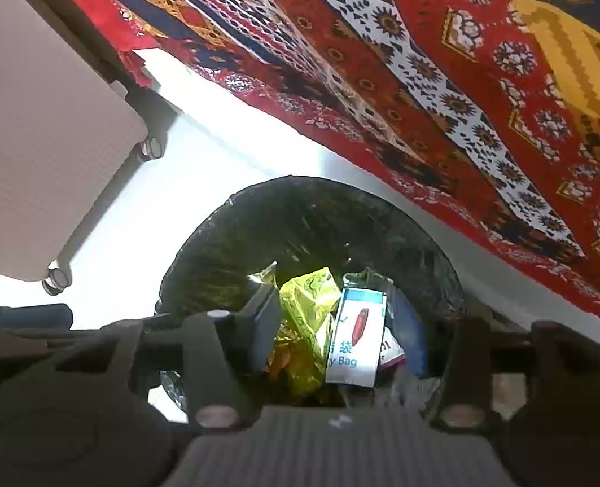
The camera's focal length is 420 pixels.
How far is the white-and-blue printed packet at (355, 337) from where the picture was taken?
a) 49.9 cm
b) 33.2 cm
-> a
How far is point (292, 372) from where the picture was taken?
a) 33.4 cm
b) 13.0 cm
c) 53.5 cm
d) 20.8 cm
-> c
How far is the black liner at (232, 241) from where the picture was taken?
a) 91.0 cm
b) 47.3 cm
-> b
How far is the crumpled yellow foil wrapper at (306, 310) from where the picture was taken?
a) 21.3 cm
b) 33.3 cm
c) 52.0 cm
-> c
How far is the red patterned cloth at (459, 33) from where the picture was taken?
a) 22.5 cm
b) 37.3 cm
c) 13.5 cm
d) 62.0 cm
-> c
